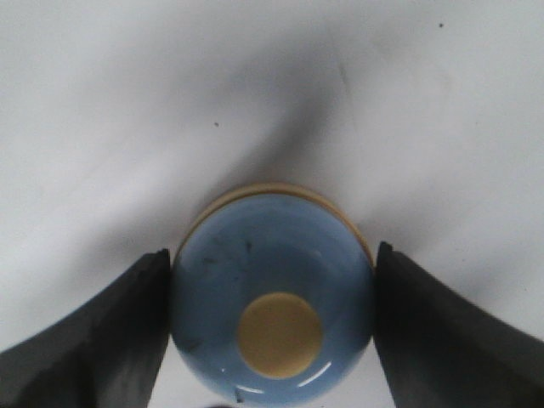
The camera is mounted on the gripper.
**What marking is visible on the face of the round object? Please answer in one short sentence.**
The face bears a tan, circular spot.

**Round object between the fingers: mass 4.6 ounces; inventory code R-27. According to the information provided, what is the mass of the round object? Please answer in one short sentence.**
The mass of the round object is 4.6 ounces.

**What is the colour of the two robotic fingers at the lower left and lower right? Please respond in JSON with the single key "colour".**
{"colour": "black"}

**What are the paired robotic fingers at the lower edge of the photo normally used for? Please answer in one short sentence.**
They are normally used for grasping and holding objects.

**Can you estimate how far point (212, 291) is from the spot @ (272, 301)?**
about 1.5 centimetres

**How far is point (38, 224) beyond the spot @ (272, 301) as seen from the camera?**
about 3.4 centimetres

